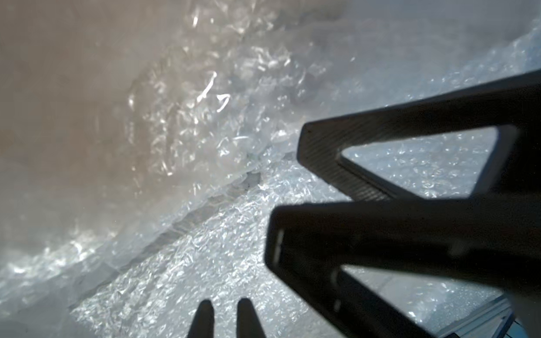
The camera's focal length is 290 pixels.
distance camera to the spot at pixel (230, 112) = 0.142 metres
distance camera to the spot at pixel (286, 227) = 0.067 metres
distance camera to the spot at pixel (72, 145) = 0.109 metres
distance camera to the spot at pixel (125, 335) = 0.169 metres
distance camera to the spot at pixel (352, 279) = 0.070 metres
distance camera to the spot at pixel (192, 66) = 0.121 metres
